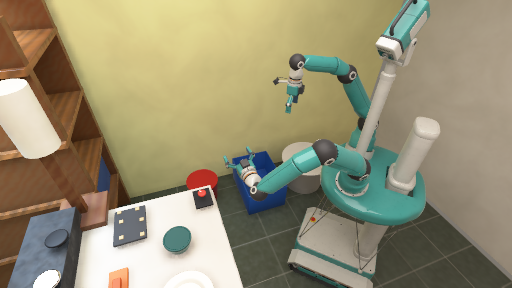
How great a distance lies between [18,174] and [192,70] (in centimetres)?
111.4

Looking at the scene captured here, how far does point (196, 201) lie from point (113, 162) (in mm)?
1196

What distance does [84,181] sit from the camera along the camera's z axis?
1395 millimetres

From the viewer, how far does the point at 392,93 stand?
255.0 cm

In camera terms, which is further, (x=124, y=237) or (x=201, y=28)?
(x=201, y=28)

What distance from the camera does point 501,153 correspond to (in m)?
1.792

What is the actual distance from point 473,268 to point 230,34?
2411mm

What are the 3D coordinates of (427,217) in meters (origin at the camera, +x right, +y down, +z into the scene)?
(1.468, 0.629, 2.253)

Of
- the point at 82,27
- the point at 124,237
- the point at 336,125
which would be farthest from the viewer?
the point at 336,125

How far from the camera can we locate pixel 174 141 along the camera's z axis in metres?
2.137

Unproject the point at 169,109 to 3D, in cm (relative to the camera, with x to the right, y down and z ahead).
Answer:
(-64.1, -25.6, 195.1)

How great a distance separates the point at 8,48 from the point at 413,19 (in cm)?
144.1

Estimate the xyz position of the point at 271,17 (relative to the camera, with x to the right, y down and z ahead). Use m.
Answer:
(0.106, -0.866, 1.802)

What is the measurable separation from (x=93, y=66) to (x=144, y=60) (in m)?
0.294

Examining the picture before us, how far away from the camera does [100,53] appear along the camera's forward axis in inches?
61.96

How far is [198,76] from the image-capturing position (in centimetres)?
187.5

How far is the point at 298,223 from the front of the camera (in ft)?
7.141

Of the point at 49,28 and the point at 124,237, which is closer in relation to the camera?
the point at 124,237

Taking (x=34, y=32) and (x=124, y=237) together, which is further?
(x=34, y=32)

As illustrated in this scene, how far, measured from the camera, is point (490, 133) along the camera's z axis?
1830 millimetres

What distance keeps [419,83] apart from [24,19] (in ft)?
8.958

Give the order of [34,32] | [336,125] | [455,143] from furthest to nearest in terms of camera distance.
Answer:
1. [336,125]
2. [455,143]
3. [34,32]

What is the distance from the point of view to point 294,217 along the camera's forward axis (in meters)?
2.221
